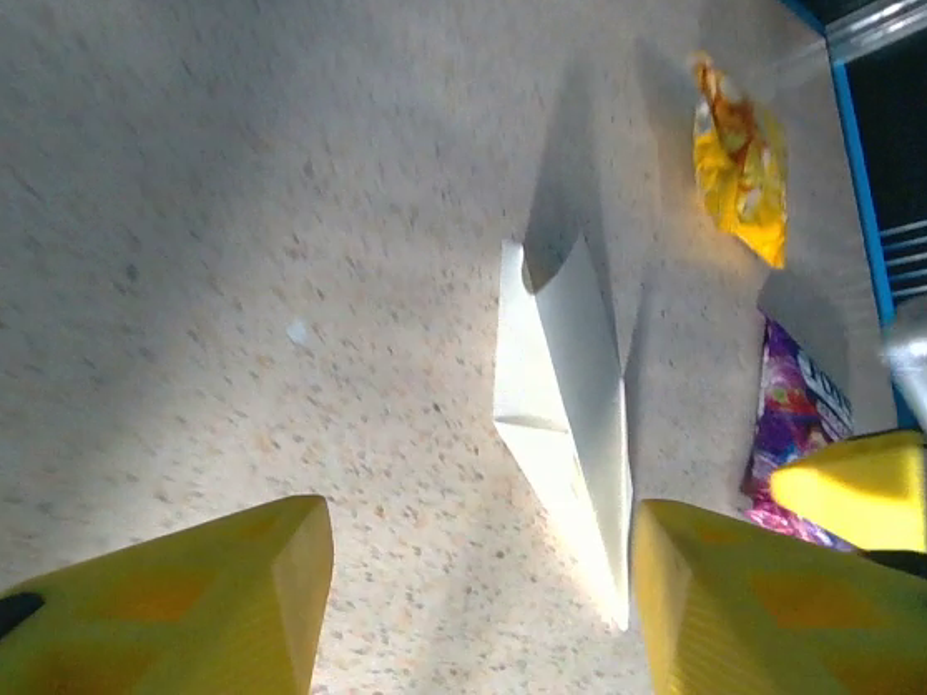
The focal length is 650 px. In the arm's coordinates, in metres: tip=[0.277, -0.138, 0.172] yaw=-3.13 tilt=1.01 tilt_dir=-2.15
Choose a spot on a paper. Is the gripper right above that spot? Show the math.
Paper: pixel (559, 378)
Going straight down, the gripper lands at: (154, 513)
Offset right in the picture ≈ 0.191 m
Offset up in the picture ≈ 0.068 m
Picture right, in the arm's axes = (cos(yaw), sin(yaw)) = (cos(-3.13), sin(-3.13)) = (-1.000, -0.012)
Picture up, in the arm's axes = (-sin(yaw), cos(yaw)) = (0.012, -1.000)
Move = offset right * picture right + offset up * picture up = 0.191 * (-1.000, -0.012) + 0.068 * (0.012, -1.000) = (-0.190, -0.070) m
Target = tip + move = (0.277, -0.138) + (-0.190, -0.070) = (0.087, -0.208) m
Distance to move = sqrt((-0.190)^2 + (-0.070)^2) = 0.202 m
Lined up (within 0.02 m)? 0.202 >= 0.02, so no
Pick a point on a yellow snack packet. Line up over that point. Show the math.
Yellow snack packet: pixel (740, 142)
Going straight down, the gripper lands at: (154, 513)
Offset right in the picture ≈ 0.331 m
Offset up in the picture ≈ 0.244 m
Picture right, in the arm's axes = (cos(yaw), sin(yaw)) = (cos(-3.13), sin(-3.13)) = (-1.000, -0.012)
Picture up, in the arm's axes = (-sin(yaw), cos(yaw)) = (0.012, -1.000)
Move = offset right * picture right + offset up * picture up = 0.331 * (-1.000, -0.012) + 0.244 * (0.012, -1.000) = (-0.328, -0.248) m
Target = tip + move = (0.277, -0.138) + (-0.328, -0.248) = (-0.051, -0.386) m
Distance to move = sqrt((-0.328)^2 + (-0.248)^2) = 0.411 m
Lined up to begin with (within 0.02 m)? 0.411 >= 0.02, so no
